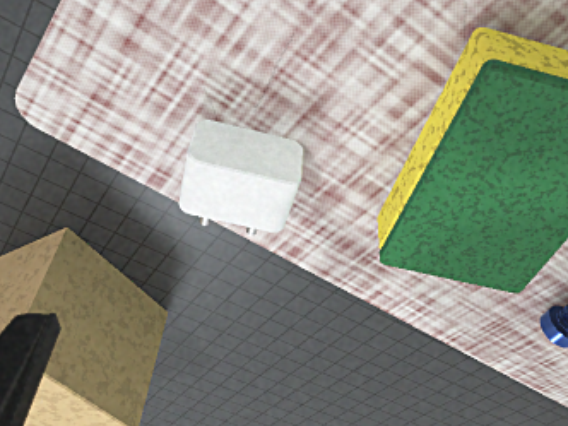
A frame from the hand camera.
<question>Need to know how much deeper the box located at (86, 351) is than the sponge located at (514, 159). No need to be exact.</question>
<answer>66 millimeters</answer>
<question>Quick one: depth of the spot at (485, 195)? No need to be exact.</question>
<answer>201 millimeters</answer>
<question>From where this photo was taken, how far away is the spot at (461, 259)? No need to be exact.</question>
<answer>224 millimeters</answer>
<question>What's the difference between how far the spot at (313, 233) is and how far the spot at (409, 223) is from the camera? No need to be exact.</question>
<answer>46 millimeters</answer>
